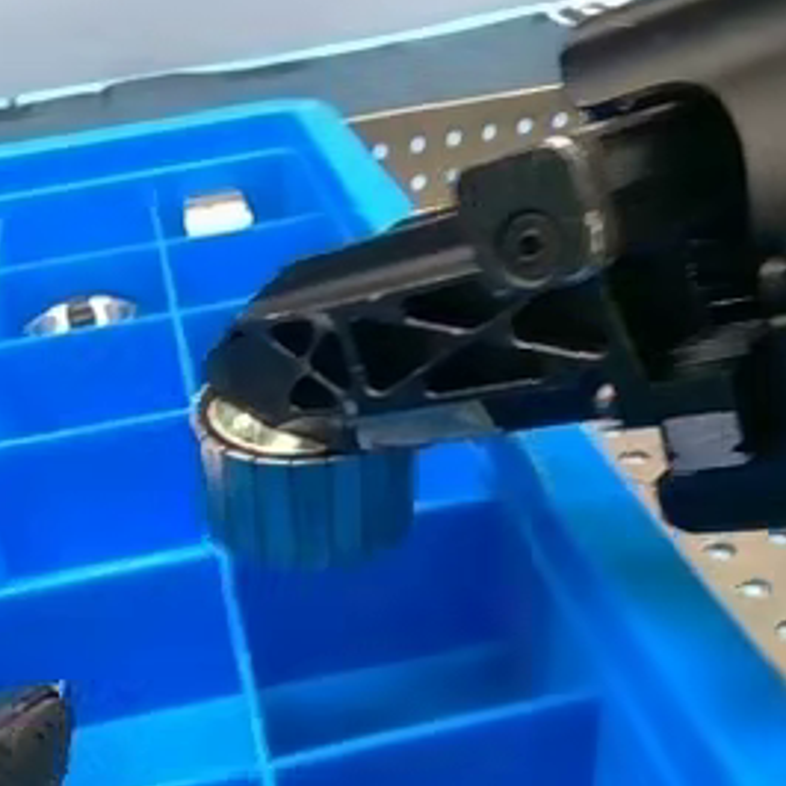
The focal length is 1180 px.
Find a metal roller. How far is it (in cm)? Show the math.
Location: (288, 500)
Opposite edges: (205, 471), (408, 527)
Apparent span = √((408 − 205)² + (527 − 471)²) = 211 px
Real span ≈ 3.3 cm
Depth = focal length × real span / apparent span = 1180 × 3.3 / 211 = 18.5 cm
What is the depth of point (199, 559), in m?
0.21
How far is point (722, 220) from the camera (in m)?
0.13
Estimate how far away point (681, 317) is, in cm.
13.2
